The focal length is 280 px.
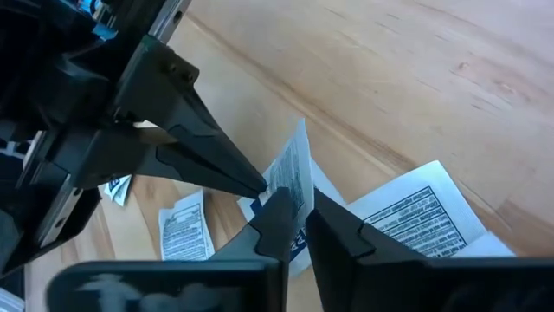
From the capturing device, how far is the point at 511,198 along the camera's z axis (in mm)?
85

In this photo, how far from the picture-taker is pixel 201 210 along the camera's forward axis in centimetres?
17.0

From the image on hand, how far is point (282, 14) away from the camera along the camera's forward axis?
0.547 ft

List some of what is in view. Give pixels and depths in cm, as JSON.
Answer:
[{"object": "white packet", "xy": [293, 173], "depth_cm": 11.1}]

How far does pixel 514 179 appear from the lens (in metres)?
0.085

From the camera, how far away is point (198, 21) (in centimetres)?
22.8

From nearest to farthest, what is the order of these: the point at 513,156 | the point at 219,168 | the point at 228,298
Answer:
the point at 228,298 → the point at 513,156 → the point at 219,168

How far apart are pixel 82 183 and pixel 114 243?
0.133 meters

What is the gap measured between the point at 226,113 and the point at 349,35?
3.35 inches

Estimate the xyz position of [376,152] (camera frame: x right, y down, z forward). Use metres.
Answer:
(0.041, -0.001, 0.114)

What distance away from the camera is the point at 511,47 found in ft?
0.308

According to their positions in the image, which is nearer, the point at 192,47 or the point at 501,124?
the point at 501,124

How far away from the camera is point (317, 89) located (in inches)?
5.46

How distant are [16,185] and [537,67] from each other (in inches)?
8.15

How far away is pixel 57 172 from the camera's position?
131 millimetres

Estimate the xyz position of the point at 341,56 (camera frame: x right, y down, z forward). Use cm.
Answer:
(3.2, -4.7, 13.5)

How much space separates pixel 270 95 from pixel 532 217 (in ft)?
0.395

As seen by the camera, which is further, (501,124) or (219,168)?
(219,168)
